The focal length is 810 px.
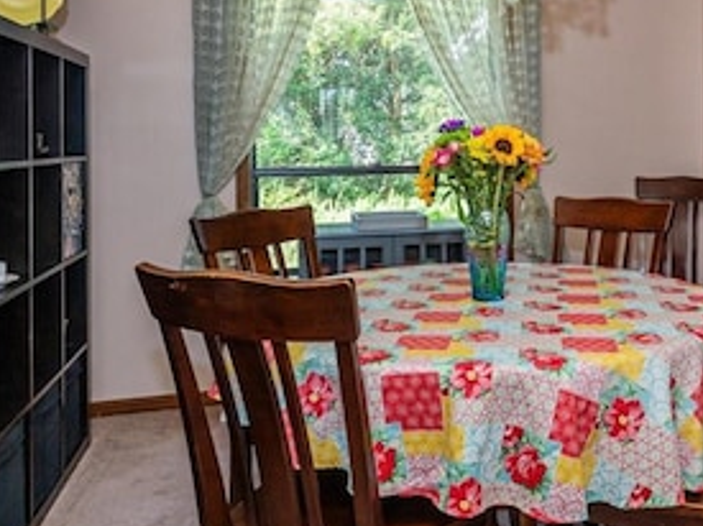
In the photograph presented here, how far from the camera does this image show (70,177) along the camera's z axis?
3335mm

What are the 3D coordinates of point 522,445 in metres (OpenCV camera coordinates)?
(0.35, 0.36, 1.65)

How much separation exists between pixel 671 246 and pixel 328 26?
2122 mm

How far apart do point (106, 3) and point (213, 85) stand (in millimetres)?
594

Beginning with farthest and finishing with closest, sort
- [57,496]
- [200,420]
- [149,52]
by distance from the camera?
1. [149,52]
2. [57,496]
3. [200,420]

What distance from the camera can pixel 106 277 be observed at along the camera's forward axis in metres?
4.02

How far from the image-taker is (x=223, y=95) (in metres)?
3.85

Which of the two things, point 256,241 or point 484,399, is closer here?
point 484,399

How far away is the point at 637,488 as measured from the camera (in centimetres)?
164

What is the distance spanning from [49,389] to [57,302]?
12.7 inches

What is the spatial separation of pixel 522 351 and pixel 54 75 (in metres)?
2.21

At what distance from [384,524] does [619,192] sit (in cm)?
298

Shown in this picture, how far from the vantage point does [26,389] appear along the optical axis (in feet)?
9.09

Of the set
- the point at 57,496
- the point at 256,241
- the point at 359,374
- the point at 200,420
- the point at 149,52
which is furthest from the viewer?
the point at 149,52

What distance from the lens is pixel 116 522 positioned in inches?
116

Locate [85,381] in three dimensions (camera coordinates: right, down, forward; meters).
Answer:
(-1.04, 0.46, 3.70)

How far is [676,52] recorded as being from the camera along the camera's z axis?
4096 mm

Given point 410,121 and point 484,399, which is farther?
point 410,121

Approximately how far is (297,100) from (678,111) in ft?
6.64

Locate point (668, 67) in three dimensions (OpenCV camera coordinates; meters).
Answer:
(1.71, -1.05, 4.10)

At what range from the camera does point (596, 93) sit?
4.08 m

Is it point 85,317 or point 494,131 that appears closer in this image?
point 494,131

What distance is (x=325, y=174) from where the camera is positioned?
13.4 ft
